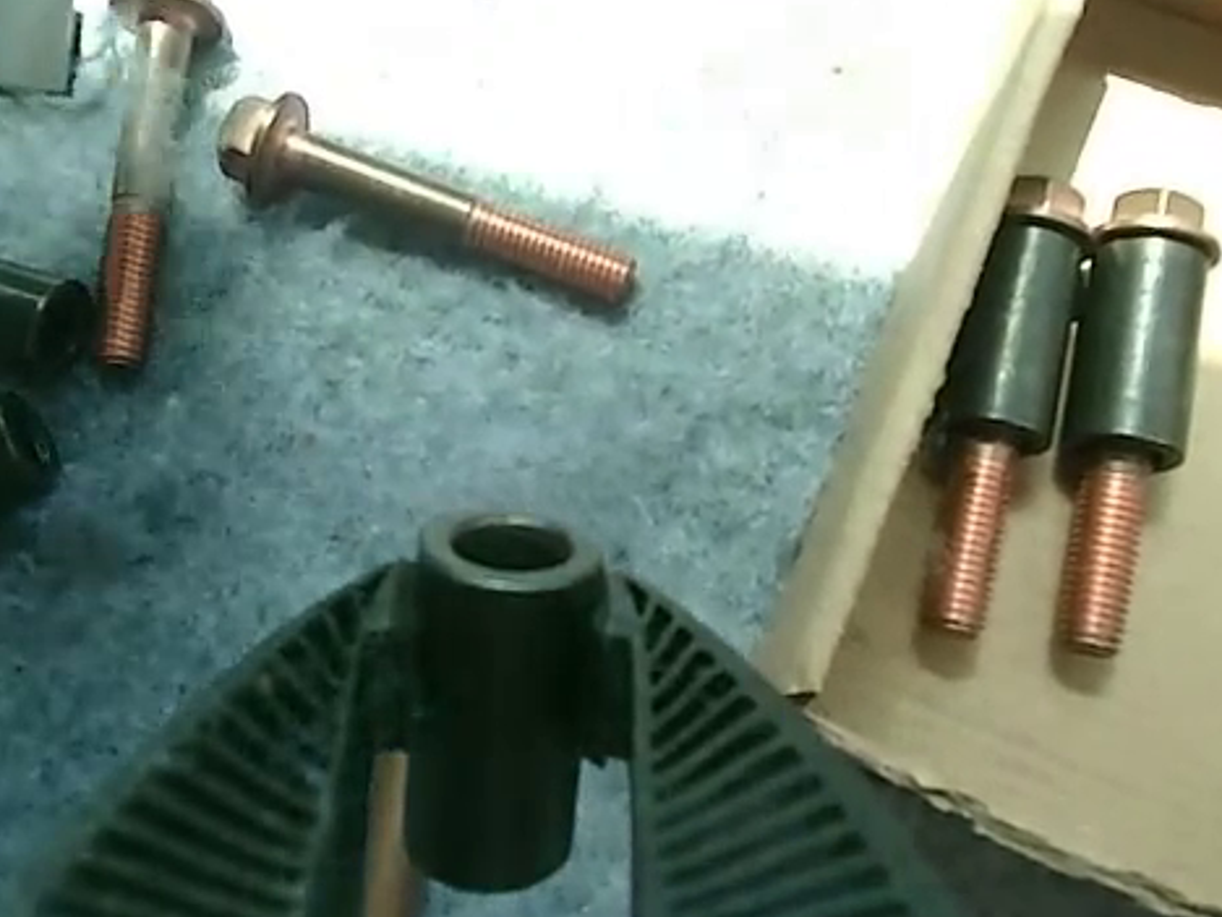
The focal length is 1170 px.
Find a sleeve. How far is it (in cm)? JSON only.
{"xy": [489, 735], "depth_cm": 11.3}
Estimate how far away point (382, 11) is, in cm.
22.5
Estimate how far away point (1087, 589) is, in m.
0.179
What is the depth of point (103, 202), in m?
0.214
